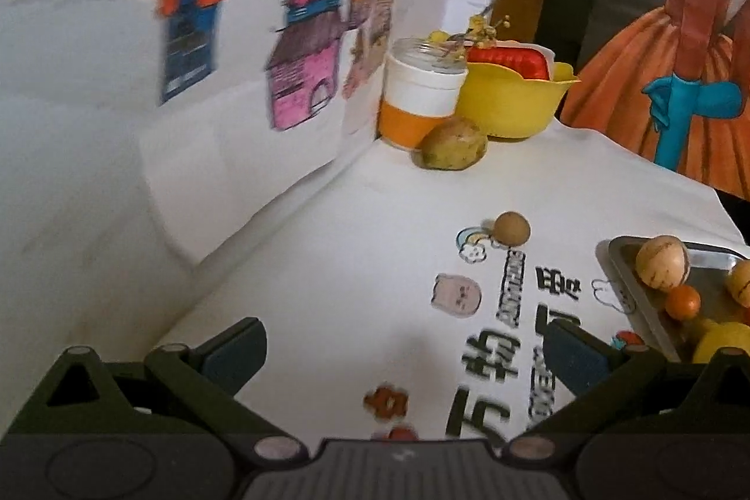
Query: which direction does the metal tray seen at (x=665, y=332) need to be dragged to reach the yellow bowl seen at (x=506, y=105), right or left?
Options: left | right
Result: left
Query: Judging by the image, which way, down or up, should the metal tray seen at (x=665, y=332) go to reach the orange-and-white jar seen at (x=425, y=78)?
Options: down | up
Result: up
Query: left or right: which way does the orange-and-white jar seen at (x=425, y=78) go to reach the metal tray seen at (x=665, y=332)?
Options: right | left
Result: right
